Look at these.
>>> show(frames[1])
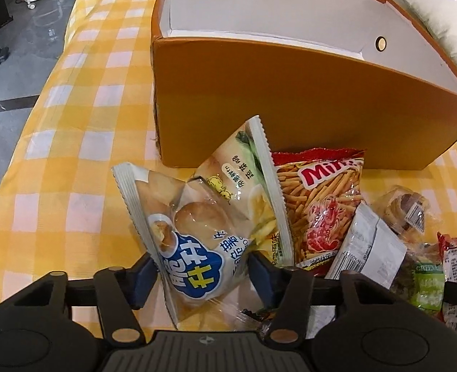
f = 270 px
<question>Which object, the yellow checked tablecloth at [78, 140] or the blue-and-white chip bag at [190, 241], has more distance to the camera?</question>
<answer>the yellow checked tablecloth</answer>
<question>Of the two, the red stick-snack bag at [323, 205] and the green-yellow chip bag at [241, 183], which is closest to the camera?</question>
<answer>the green-yellow chip bag</answer>
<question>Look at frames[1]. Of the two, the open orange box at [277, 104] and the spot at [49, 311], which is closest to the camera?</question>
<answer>the spot at [49, 311]</answer>
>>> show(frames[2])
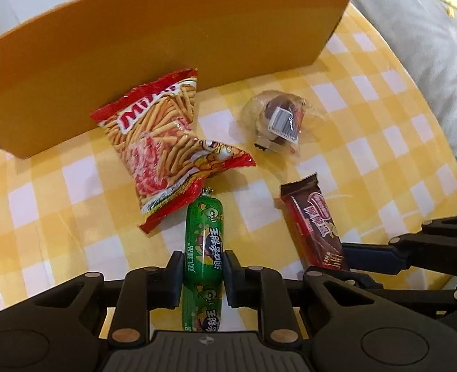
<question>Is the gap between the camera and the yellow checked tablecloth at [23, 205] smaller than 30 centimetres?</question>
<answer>yes</answer>
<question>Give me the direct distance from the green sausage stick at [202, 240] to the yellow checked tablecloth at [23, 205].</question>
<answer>14.7 centimetres</answer>
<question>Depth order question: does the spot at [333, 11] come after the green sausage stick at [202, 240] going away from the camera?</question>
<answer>yes</answer>
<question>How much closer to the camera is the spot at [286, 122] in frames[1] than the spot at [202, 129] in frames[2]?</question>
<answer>3.2 centimetres</answer>
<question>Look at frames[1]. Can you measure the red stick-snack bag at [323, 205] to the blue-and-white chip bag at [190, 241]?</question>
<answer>9.8 centimetres</answer>
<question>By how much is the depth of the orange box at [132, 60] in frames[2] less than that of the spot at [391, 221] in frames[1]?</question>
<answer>4.6 centimetres</answer>
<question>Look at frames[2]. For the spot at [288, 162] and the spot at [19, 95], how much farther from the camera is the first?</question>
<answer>8.7 centimetres</answer>
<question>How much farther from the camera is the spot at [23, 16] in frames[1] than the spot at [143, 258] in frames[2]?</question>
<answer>85.5 centimetres</answer>
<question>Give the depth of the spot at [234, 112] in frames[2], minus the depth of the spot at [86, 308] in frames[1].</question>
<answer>6.4 centimetres</answer>
